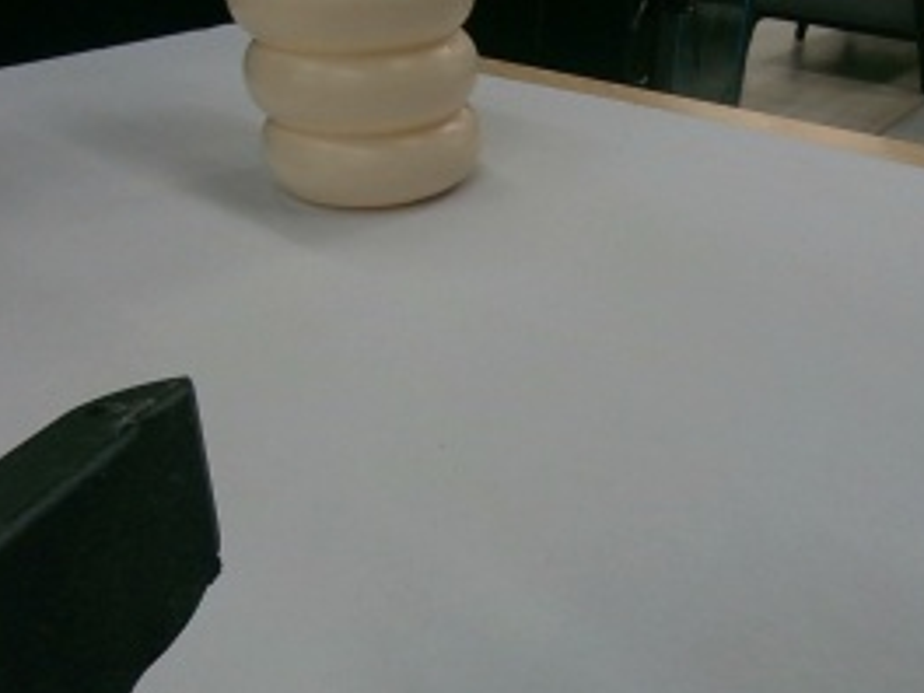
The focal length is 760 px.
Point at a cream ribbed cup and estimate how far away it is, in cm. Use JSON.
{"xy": [362, 110], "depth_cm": 30.9}
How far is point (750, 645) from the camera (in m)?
0.16
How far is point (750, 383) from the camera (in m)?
0.24
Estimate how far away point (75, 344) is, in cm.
25.5
